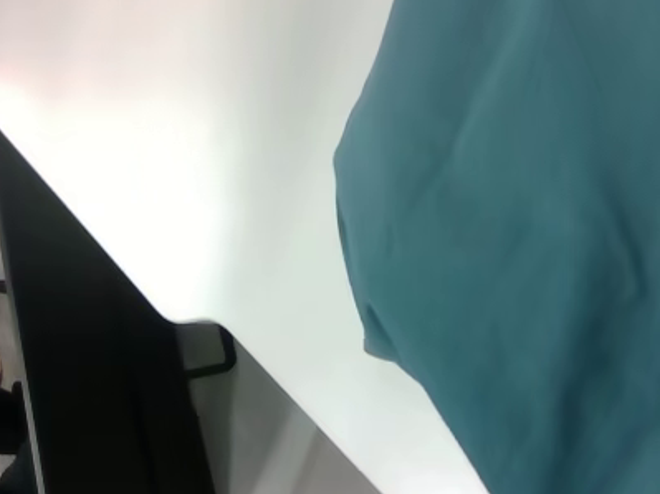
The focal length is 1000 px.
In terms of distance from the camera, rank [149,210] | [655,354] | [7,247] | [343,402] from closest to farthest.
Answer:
[655,354]
[343,402]
[149,210]
[7,247]

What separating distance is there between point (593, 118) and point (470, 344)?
0.068 m

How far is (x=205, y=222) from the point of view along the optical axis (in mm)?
483

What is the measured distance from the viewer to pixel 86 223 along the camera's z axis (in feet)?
1.930

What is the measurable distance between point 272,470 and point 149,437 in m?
0.099

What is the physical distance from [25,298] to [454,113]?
51.6cm

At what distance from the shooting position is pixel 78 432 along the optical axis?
0.705 m

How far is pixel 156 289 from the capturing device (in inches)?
20.24

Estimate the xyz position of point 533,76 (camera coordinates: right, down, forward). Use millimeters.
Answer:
(54, -45, 267)

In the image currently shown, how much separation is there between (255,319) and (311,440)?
343 millimetres

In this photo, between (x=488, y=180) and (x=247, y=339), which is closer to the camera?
(x=488, y=180)

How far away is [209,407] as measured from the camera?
0.854 m

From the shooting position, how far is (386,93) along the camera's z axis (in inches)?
11.94

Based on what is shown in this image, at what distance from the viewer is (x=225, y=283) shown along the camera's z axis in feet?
1.513

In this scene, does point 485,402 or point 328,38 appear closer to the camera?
point 485,402

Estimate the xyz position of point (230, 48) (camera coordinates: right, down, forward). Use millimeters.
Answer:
(-47, -94, 482)

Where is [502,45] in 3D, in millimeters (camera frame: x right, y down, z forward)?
(47, -55, 276)

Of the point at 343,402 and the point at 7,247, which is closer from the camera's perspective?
the point at 343,402

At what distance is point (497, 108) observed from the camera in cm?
27.4

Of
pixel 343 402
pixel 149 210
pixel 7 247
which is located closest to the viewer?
pixel 343 402

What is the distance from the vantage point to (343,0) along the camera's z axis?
0.413 meters
